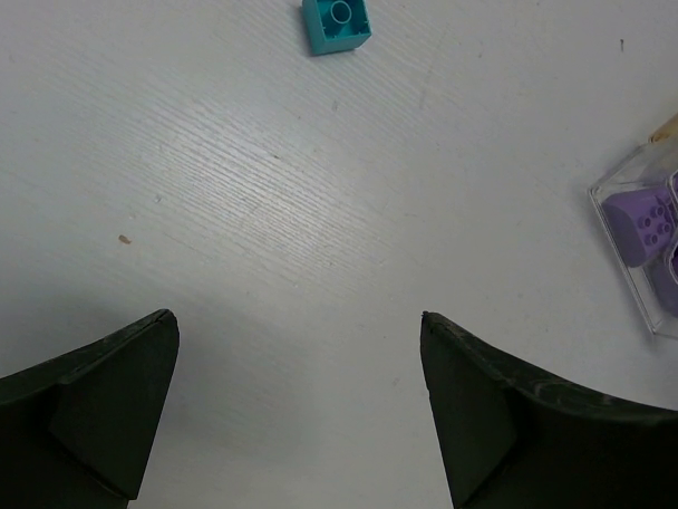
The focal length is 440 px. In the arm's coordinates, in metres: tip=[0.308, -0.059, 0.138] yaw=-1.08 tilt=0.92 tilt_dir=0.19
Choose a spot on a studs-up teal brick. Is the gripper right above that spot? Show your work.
Studs-up teal brick: pixel (337, 22)
Spot straight below the gripper: (231, 294)
Error right in the picture ≈ 0.056 m
Error up in the picture ≈ 0.160 m
Picture right, in the arm's axes = (cos(yaw), sin(yaw)) = (cos(-1.08), sin(-1.08)) = (0.471, -0.882)
Picture up, in the arm's axes = (-sin(yaw), cos(yaw)) = (0.882, 0.471)
Move = error right · picture right + error up · picture up = 0.056 · (0.471, -0.882) + 0.160 · (0.882, 0.471) = (0.167, 0.026) m
New position = tip + move = (0.308, -0.059) + (0.167, 0.026) = (0.475, -0.033) m
Length of the move = √(0.167² + 0.026²) = 0.169 m
Lined up (within 0.02 m)? 0.169 ≥ 0.02, so no
